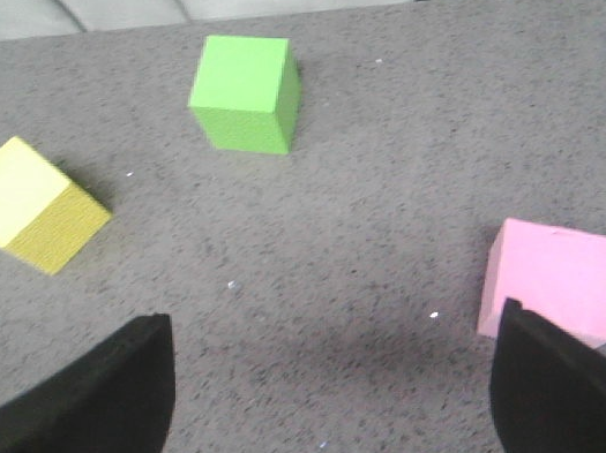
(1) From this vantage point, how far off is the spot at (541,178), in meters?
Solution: 0.397
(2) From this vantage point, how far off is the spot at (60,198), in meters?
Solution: 0.381
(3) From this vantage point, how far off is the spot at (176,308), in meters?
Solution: 0.401
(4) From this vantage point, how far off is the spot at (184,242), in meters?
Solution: 0.419
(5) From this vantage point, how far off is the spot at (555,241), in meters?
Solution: 0.318
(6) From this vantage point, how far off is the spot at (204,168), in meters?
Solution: 0.440
